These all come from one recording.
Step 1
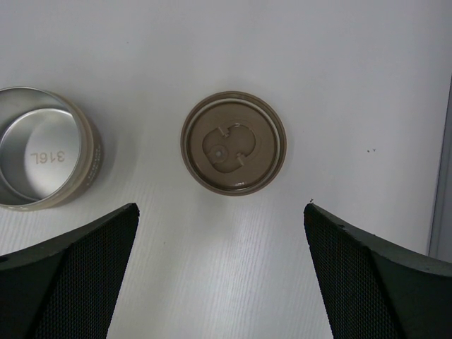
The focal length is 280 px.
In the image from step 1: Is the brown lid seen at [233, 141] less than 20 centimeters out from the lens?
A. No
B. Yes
A. No
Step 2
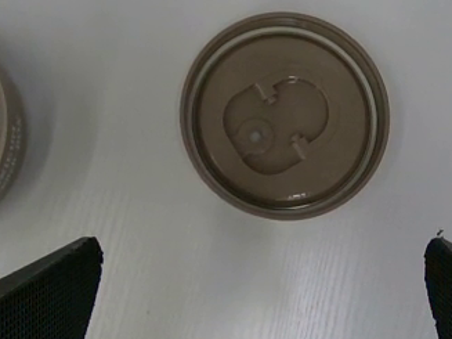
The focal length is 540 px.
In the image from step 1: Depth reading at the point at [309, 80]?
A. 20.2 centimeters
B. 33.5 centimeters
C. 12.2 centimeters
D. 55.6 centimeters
B. 33.5 centimeters
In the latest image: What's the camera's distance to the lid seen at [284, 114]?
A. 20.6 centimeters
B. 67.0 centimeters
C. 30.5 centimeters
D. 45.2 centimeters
C. 30.5 centimeters
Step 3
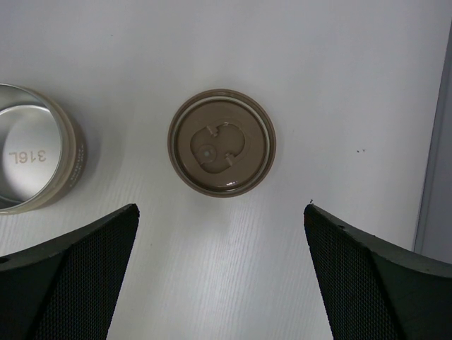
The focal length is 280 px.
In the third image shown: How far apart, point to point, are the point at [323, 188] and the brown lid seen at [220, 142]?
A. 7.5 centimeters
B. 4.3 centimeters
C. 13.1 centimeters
C. 13.1 centimeters
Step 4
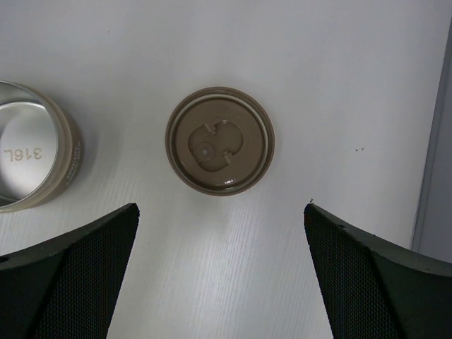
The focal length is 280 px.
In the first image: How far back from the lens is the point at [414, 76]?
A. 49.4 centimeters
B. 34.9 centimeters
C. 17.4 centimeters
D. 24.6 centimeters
B. 34.9 centimeters
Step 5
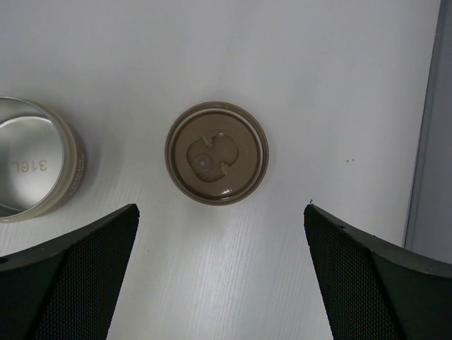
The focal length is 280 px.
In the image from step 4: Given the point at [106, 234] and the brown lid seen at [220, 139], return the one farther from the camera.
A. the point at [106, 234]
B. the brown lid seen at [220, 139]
B. the brown lid seen at [220, 139]
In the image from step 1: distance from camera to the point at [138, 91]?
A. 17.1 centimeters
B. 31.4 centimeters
B. 31.4 centimeters
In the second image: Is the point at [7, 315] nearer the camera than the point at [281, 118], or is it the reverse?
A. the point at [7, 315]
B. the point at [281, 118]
A. the point at [7, 315]
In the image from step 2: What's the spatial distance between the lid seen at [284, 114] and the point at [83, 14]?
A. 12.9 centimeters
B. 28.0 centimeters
A. 12.9 centimeters
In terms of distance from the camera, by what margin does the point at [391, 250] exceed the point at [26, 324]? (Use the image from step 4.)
2.0 centimeters.
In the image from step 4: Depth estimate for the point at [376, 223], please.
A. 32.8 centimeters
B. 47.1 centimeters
A. 32.8 centimeters
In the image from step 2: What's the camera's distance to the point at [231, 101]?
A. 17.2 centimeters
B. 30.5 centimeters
B. 30.5 centimeters
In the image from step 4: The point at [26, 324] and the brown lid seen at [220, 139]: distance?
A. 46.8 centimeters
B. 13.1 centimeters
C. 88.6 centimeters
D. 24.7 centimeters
D. 24.7 centimeters
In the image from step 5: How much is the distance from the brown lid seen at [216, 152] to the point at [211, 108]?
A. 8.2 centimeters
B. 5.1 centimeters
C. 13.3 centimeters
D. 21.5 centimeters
B. 5.1 centimeters
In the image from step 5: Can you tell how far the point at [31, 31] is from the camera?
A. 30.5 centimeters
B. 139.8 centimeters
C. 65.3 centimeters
A. 30.5 centimeters
